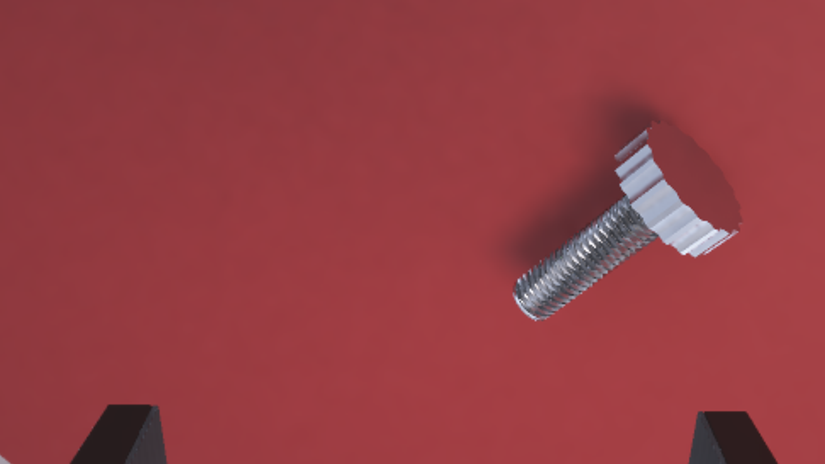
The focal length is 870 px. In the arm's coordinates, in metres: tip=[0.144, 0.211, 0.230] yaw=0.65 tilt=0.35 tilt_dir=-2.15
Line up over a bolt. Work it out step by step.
Bolt: pixel (667, 204)
Spot straight below the gripper: (587, 122)
Offset right in the image ≈ 0.028 m
Offset up in the image ≈ -0.003 m
Image right, in the arm's axes = (cos(yaw), sin(yaw)) = (cos(0.65), sin(0.65)) = (0.796, 0.605)
Image up, in the arm's axes = (-sin(yaw), cos(yaw)) = (-0.605, 0.796)
Move = offset right · image right + offset up · image up = 0.028 · (0.796, 0.605) + (-0.003) · (-0.605, 0.796) = (0.024, 0.015) m
New position = tip + move = (0.144, 0.211) + (0.024, 0.015) = (0.168, 0.226) m
Distance to move = √(0.024² + 0.015²) = 0.028 m
Lined up before moving (within 0.02 m)? 0.028 ≥ 0.02, so no
